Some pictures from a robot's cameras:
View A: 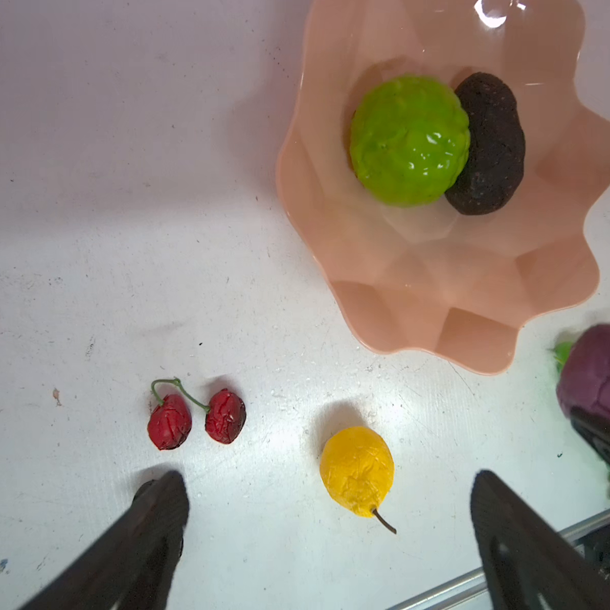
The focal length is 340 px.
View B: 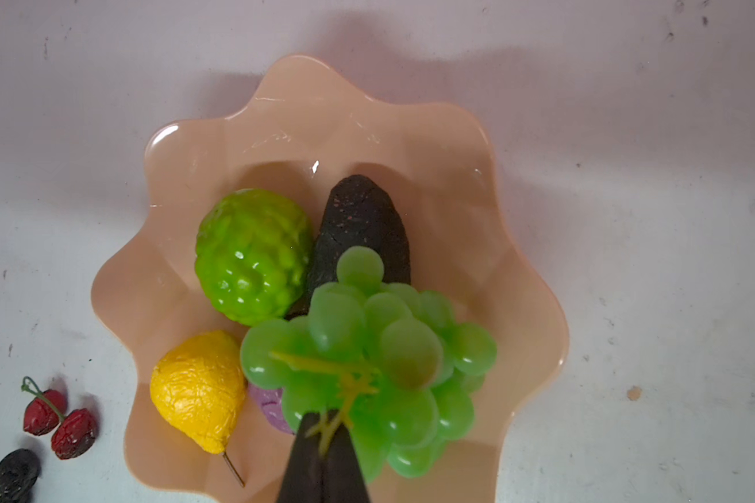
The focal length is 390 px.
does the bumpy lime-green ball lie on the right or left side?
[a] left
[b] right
[a]

